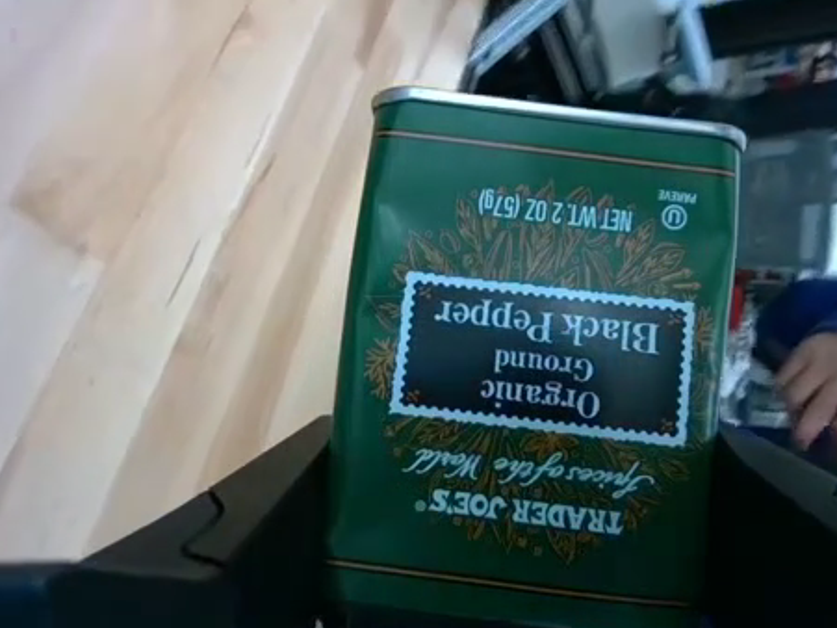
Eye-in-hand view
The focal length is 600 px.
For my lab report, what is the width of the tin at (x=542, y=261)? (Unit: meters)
0.055 meters
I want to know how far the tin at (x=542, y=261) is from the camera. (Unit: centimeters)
8.7 centimeters
